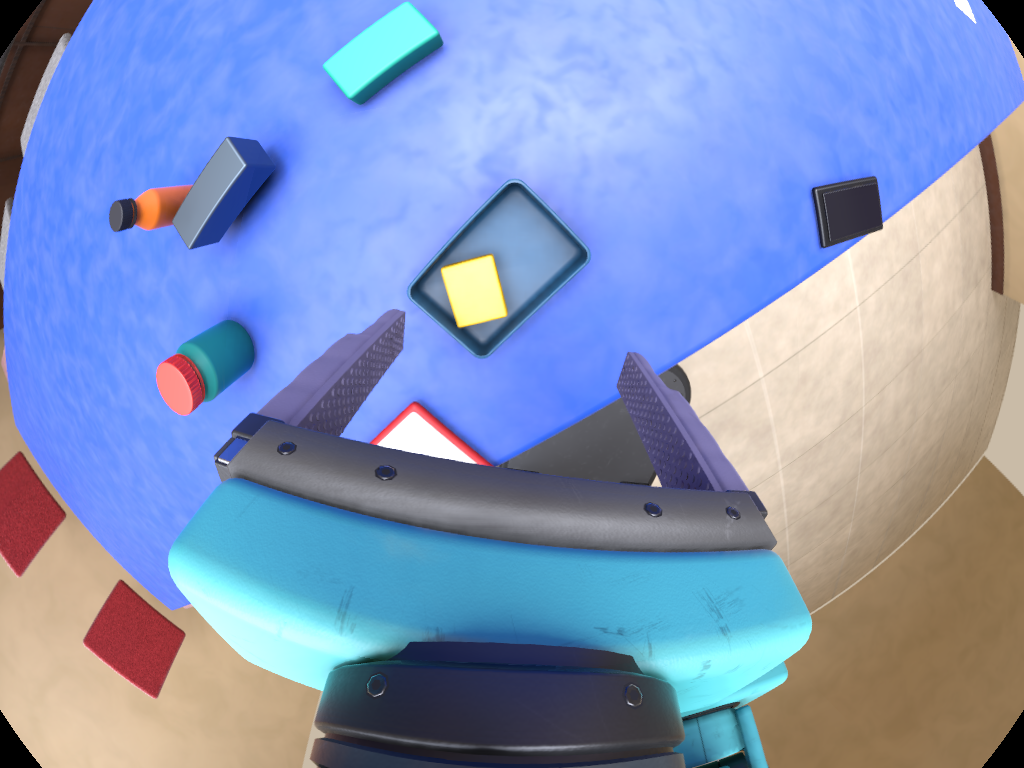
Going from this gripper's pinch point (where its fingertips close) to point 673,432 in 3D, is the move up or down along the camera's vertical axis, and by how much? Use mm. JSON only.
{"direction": "down", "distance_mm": 39}

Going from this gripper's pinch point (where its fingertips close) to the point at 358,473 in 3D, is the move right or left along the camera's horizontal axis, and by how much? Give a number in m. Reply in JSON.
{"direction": "left", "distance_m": 0.033}

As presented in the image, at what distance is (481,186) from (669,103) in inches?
7.24

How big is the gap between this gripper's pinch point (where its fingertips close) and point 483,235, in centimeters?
13.3

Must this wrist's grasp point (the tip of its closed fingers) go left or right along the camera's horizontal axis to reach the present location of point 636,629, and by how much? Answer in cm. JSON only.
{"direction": "right", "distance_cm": 1.8}

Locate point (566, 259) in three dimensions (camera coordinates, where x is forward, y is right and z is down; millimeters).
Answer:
(296, 46, -106)

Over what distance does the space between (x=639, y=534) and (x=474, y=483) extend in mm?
36

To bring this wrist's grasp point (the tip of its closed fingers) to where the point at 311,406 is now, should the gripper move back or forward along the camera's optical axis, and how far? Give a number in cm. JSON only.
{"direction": "back", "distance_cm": 10.4}

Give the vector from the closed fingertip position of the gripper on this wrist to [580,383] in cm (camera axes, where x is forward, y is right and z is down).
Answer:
(14.6, 6.5, 1.9)

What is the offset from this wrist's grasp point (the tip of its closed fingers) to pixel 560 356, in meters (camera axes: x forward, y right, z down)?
(0.133, 0.044, -0.006)

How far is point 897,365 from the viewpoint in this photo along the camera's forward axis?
3.738ft

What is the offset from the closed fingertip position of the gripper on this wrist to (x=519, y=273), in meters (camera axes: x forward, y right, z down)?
(0.094, 0.005, -0.074)

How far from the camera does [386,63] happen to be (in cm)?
19.4

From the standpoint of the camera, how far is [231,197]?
0.211 metres

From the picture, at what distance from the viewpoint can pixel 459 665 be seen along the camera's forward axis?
3.5 cm

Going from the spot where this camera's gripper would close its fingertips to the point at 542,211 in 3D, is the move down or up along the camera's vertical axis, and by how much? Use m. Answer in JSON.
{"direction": "up", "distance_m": 0.121}

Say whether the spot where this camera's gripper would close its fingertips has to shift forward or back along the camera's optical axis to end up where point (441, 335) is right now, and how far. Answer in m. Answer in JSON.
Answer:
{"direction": "forward", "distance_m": 0.123}

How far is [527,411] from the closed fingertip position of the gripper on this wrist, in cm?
16.8

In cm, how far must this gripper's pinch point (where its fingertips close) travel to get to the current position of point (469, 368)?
14.5

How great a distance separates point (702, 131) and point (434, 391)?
357 mm
